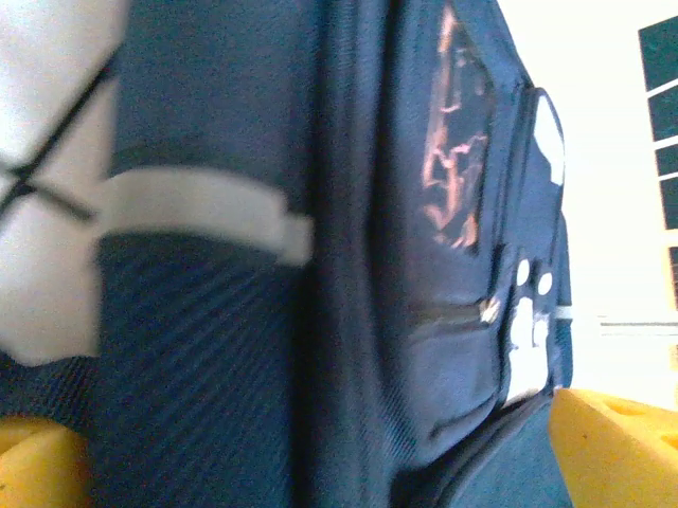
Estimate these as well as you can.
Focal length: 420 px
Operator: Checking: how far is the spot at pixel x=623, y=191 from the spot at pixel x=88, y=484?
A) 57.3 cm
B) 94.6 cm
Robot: A
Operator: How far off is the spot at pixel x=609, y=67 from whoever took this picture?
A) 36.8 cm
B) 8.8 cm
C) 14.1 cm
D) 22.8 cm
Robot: A
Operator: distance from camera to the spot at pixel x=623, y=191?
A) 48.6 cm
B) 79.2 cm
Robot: A
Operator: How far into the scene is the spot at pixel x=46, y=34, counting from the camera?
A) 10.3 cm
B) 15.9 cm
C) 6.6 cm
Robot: A
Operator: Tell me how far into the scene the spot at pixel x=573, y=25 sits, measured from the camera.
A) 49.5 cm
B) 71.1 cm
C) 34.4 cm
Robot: C
